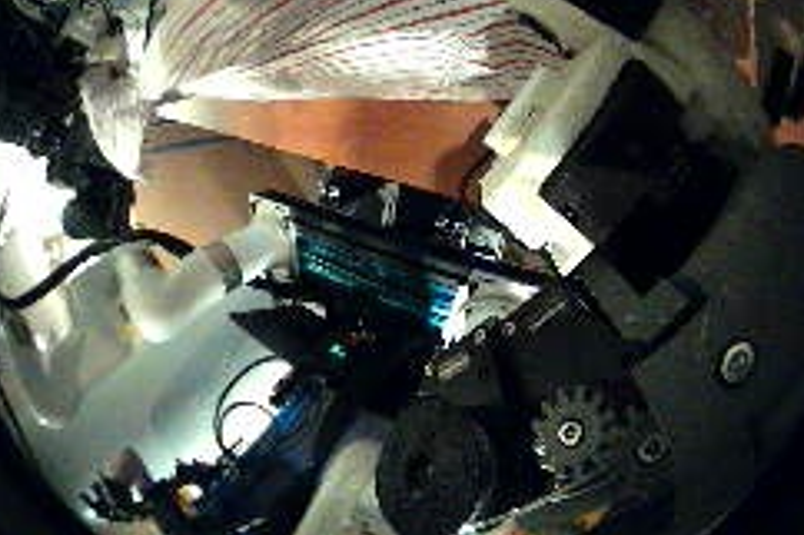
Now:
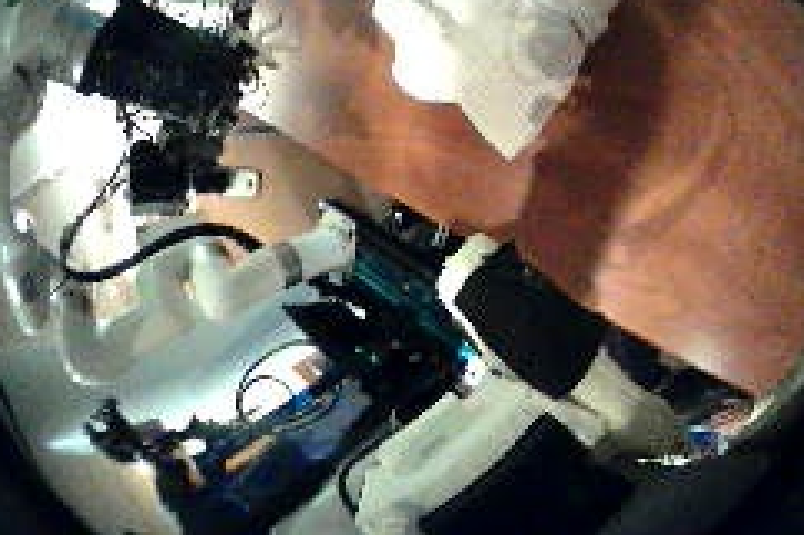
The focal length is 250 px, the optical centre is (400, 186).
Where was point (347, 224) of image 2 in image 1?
[281, 211]
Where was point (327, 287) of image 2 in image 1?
[274, 287]
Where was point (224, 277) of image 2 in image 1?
[158, 290]
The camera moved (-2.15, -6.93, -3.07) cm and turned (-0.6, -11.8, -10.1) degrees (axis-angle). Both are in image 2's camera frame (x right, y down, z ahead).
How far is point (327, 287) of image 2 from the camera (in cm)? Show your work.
Match in image 1: (274, 287)
Lens distortion: too large to triangulate
Depth by eye ≈ 56.9 cm
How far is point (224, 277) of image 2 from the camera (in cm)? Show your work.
Match in image 1: (158, 290)
Lens distortion: too large to triangulate
Depth by eye ≈ 36.0 cm
